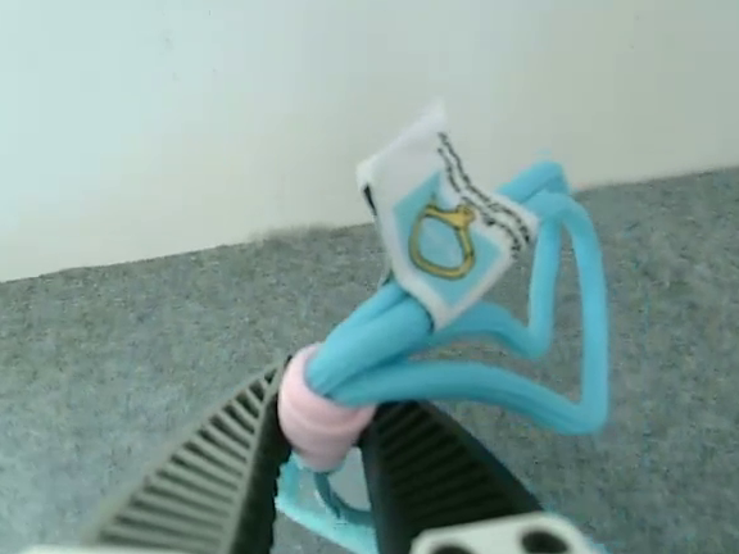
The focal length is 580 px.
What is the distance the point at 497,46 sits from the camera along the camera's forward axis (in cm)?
35.9

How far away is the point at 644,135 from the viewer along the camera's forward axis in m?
0.435

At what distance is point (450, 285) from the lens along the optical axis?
0.097 metres

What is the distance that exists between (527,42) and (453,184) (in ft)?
1.002

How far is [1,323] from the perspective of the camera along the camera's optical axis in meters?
0.385

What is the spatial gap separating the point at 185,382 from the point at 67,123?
17.1cm

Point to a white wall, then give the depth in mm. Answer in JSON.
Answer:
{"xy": [214, 98], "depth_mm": 352}

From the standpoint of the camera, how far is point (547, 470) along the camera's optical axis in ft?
1.038

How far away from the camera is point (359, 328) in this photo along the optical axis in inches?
3.90

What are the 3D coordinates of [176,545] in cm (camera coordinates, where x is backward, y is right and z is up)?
(-7.7, -2.6, -3.6)

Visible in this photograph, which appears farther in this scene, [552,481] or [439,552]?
[552,481]

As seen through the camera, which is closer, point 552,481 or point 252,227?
point 552,481

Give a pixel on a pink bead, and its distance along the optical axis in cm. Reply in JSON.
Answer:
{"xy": [313, 418], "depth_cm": 10.3}

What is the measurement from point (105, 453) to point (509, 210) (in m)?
0.311

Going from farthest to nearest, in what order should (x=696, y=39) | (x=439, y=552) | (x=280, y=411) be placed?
1. (x=696, y=39)
2. (x=280, y=411)
3. (x=439, y=552)

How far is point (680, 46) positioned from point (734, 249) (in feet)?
0.456

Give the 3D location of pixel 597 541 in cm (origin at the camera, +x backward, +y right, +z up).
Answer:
(-29.7, 11.7, -13.6)

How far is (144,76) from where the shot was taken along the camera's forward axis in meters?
0.333

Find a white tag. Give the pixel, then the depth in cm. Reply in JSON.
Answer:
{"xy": [450, 219], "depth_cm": 9.6}

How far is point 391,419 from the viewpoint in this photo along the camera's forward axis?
0.107 metres
